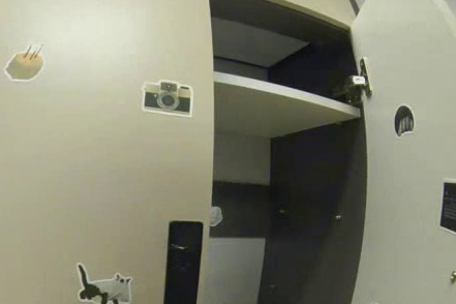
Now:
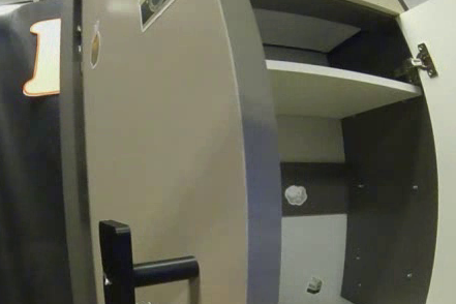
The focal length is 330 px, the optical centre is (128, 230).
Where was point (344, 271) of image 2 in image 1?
[258, 299]
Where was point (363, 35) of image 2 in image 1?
[310, 50]
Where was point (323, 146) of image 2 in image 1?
[249, 166]
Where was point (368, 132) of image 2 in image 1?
[297, 155]
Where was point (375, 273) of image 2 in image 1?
out of view
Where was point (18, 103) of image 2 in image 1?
out of view
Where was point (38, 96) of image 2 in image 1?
out of view
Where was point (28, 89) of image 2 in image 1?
out of view
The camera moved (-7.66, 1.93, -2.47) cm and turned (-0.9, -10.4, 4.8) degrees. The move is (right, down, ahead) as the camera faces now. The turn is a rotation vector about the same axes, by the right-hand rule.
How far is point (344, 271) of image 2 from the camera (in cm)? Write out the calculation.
Same point in image 1: (258, 299)
Lens distortion: too large to triangulate
Depth ≈ 58.1 cm
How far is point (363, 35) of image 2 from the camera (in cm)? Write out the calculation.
Same point in image 1: (310, 50)
Lens distortion: too large to triangulate
Depth ≈ 38.4 cm
